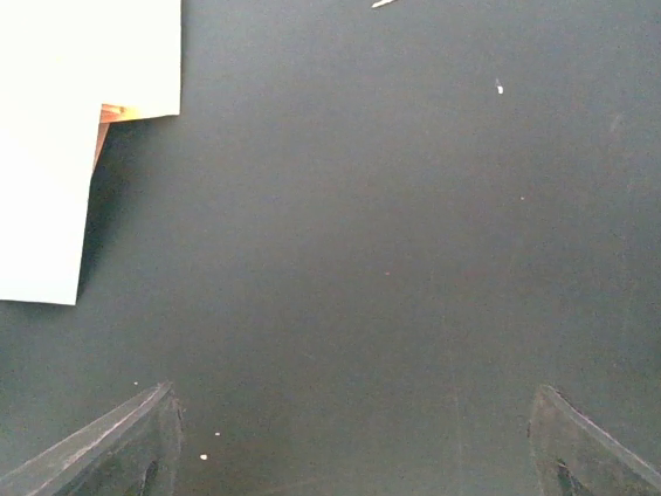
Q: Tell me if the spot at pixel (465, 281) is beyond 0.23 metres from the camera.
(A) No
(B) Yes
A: B
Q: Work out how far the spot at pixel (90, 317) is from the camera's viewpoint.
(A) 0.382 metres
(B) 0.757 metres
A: A
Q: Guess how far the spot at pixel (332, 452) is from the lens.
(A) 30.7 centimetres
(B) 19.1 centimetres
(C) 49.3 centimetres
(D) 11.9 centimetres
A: A
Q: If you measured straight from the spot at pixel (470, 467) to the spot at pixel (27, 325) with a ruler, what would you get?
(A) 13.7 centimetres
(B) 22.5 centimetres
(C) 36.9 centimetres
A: C
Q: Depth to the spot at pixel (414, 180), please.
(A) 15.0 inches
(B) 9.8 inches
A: A
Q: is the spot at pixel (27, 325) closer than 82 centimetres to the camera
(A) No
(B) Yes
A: B
